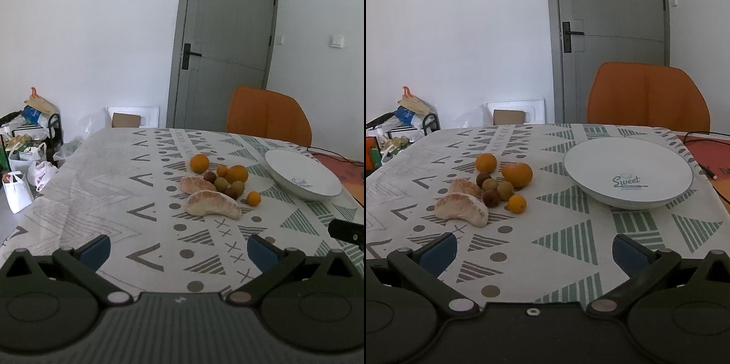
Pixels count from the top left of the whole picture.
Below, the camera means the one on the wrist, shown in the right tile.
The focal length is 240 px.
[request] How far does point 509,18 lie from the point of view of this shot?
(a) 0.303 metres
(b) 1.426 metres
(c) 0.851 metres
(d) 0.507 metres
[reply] (b)
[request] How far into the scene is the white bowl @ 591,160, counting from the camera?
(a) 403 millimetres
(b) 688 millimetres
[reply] (a)
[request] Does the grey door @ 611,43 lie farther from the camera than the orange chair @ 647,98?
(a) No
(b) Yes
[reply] (b)
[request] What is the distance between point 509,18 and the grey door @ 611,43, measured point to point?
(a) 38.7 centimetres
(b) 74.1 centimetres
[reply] (b)
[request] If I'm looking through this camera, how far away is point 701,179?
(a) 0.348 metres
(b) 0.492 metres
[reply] (a)
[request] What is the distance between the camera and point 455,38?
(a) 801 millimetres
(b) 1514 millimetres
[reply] (b)
